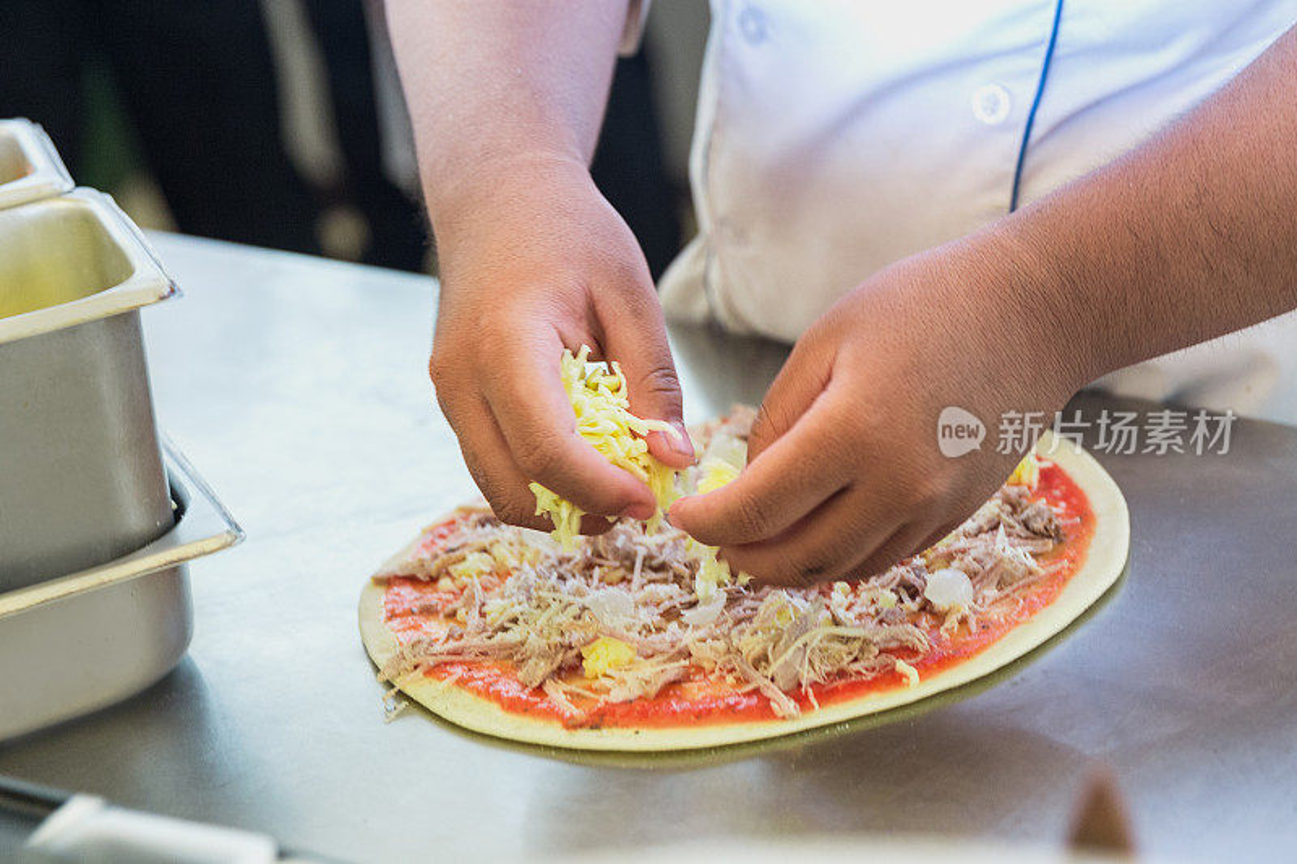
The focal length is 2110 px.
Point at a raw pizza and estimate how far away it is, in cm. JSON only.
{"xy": [730, 636], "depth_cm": 84.1}
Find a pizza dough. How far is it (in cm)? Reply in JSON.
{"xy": [834, 714], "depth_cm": 80.0}
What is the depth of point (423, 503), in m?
0.991
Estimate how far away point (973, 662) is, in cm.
82.1
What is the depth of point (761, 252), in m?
1.073
